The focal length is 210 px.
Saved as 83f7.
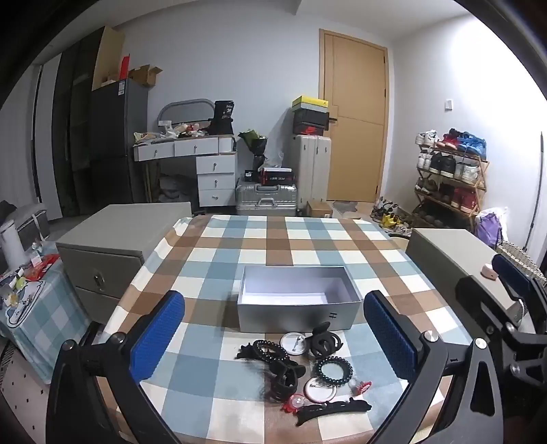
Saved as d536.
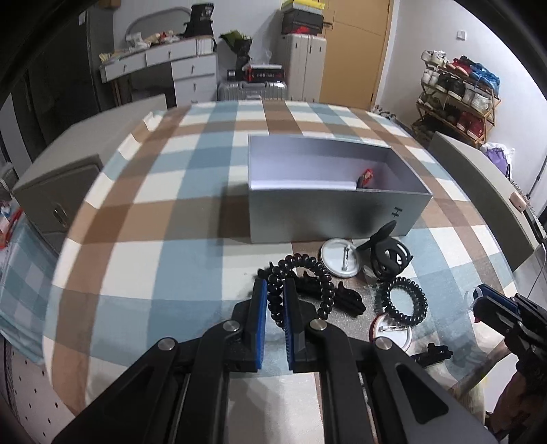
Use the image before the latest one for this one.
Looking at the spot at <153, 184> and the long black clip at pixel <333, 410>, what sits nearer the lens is the long black clip at pixel <333, 410>.
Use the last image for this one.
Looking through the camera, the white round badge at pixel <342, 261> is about 7.2 inches away.
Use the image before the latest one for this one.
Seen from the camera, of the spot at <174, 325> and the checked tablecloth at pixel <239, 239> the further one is the checked tablecloth at pixel <239, 239>.
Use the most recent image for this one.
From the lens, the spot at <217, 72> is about 48.6 inches away.
